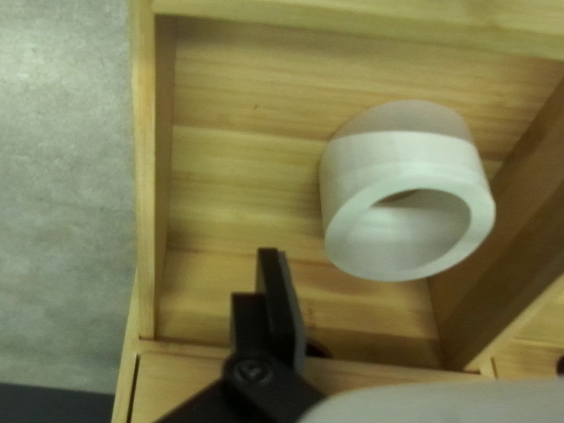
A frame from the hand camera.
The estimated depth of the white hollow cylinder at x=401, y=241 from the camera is 9.5 in.
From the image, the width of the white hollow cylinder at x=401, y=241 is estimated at 2.4 in.
